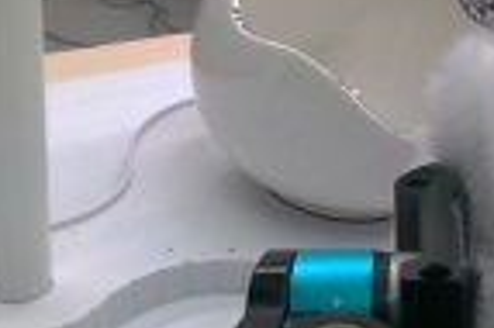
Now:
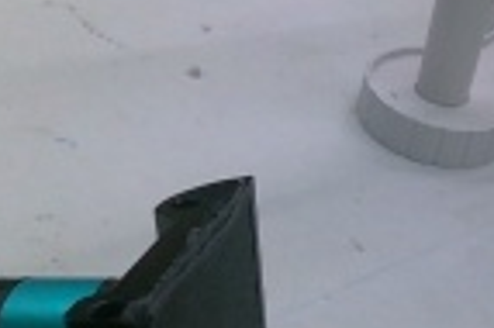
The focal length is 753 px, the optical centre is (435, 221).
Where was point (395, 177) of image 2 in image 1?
out of view
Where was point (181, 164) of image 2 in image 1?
out of view
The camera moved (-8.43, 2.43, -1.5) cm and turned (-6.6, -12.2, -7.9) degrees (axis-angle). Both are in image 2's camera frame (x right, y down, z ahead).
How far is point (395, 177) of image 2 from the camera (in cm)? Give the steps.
Same point in image 1: out of view, so can't triangulate
Depth ~ 25.8 cm
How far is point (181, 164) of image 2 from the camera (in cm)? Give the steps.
Same point in image 1: out of view, so can't triangulate
Depth ~ 23.9 cm
